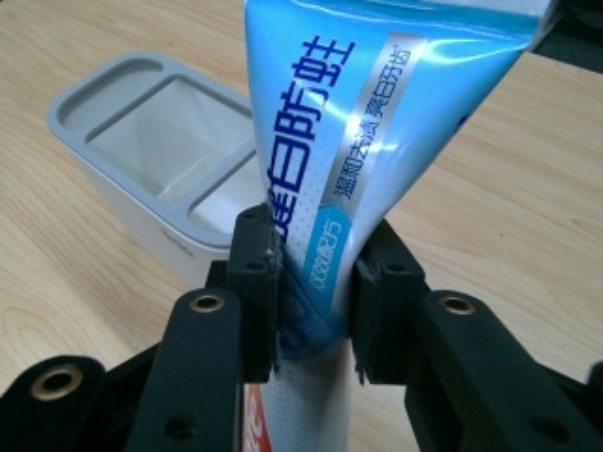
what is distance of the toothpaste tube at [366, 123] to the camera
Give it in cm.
7.8
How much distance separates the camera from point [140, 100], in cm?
21.8
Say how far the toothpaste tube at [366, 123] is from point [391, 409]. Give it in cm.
20.0
